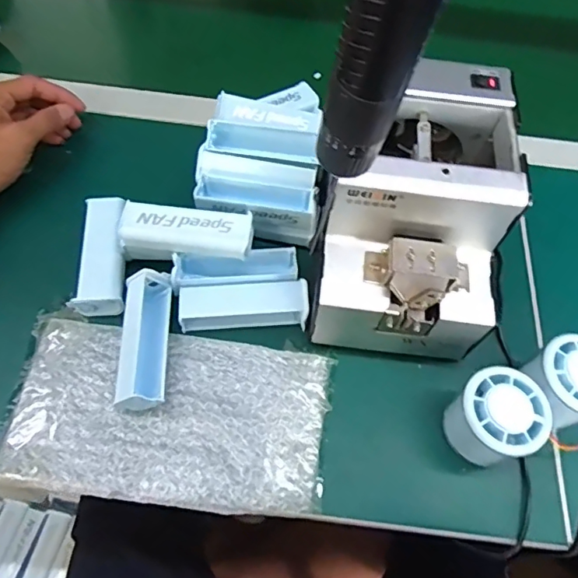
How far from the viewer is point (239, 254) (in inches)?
15.87

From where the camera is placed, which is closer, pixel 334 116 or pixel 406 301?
pixel 334 116

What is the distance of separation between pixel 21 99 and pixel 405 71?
0.40 meters

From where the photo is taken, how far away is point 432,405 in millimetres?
397

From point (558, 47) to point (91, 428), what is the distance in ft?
3.32

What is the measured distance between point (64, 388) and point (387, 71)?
32.2cm

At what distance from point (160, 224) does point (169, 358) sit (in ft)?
0.34

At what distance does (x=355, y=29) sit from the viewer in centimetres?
19.3

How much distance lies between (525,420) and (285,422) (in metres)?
0.17

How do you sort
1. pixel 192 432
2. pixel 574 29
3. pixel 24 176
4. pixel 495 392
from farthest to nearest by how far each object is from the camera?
pixel 574 29 → pixel 24 176 → pixel 192 432 → pixel 495 392

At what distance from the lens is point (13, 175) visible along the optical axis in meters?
0.44

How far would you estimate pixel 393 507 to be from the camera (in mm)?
360

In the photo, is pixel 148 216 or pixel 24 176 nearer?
pixel 148 216

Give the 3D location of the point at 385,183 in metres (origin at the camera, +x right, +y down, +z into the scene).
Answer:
(0.061, -0.067, 0.313)

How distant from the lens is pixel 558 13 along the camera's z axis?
869mm

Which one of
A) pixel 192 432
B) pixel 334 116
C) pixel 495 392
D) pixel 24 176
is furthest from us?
pixel 24 176

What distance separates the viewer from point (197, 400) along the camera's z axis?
1.268ft

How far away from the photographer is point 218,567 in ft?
2.48

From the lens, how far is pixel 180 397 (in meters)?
0.39

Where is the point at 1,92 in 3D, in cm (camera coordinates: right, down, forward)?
(-25.1, -17.2, 44.0)

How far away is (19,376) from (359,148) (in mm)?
310

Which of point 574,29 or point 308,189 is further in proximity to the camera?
point 574,29

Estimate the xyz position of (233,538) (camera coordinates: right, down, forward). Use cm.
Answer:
(-8.0, 36.3, 76.4)
